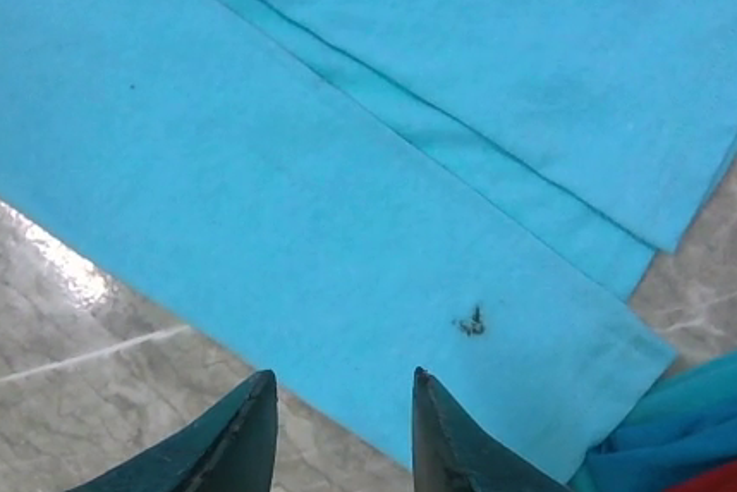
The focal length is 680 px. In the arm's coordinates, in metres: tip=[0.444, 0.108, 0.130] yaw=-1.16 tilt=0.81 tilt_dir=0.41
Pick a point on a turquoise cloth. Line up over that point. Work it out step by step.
Turquoise cloth: pixel (727, 408)
Going straight down, the gripper lands at: (354, 335)
Offset right in the picture ≈ 0.135 m
Offset up in the picture ≈ -0.023 m
Picture right, in the arm's axes = (cos(yaw), sin(yaw)) = (cos(-1.16), sin(-1.16)) = (0.399, -0.917)
Picture up, in the arm's axes = (-sin(yaw), cos(yaw)) = (0.917, 0.399)
Move = offset right × picture right + offset up × picture up = 0.135 × (0.399, -0.917) + (-0.023) × (0.917, 0.399) = (0.033, -0.133) m
Goal = tip + move = (0.444, 0.108) + (0.033, -0.133) = (0.477, -0.025) m
Distance to move = √(0.033² + (-0.133)²) = 0.137 m
Already lined up (within 0.02 m)? 0.137 ≥ 0.02, so no
